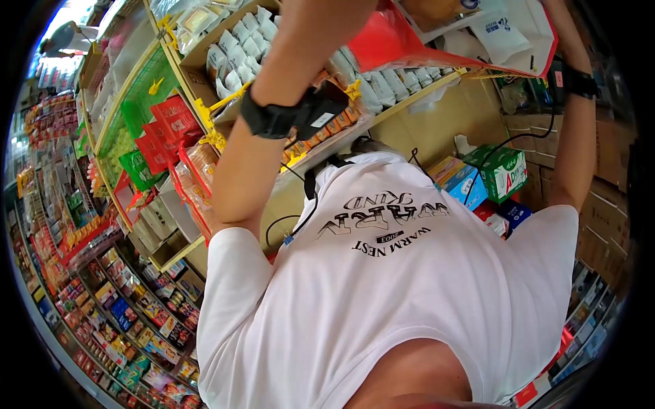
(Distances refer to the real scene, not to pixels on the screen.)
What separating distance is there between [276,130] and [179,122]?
680 millimetres

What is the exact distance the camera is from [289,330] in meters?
0.156

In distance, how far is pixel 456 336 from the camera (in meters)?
0.116

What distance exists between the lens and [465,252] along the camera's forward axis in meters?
0.175

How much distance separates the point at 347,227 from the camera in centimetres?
26.4

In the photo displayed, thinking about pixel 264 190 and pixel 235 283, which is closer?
pixel 235 283

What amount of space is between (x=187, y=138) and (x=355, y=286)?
2.496ft

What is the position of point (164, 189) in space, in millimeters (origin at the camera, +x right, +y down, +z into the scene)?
(-680, -10, 702)

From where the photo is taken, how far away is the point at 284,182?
0.582 m

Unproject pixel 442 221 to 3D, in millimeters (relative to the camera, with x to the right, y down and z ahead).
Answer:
(147, 36, 231)

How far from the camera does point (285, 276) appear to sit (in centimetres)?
21.4

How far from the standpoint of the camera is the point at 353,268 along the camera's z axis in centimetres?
19.9

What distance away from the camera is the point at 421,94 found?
21.73 inches

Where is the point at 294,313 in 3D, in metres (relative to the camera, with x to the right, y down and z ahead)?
(-0.027, 0.112, 0.169)

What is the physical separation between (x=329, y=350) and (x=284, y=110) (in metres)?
0.204

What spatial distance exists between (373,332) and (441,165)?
1.394 metres

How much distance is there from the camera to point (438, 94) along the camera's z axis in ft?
2.190

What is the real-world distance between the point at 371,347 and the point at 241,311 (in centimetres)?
13.3

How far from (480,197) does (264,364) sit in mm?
1320
